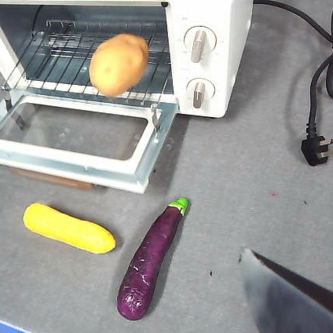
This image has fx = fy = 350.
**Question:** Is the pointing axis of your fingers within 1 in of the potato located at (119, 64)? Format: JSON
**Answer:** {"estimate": false}

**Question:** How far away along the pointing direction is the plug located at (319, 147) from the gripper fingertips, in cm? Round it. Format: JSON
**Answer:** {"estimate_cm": 31}

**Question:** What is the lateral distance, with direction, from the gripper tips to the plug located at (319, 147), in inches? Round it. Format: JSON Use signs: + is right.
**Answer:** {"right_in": 10}

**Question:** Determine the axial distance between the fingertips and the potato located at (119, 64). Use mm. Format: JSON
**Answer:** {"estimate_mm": 351}

